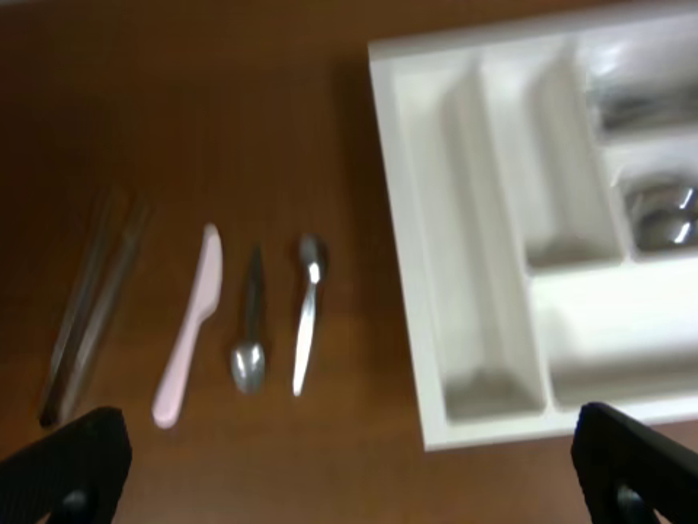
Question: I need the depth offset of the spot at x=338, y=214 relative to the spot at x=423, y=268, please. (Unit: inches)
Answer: 3

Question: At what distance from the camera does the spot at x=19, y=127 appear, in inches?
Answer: 20

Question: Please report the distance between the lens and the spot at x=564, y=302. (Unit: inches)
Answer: 16

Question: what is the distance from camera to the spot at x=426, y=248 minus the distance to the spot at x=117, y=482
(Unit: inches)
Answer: 13

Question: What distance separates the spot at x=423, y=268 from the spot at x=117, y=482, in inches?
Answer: 12

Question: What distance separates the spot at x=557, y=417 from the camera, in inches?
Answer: 13

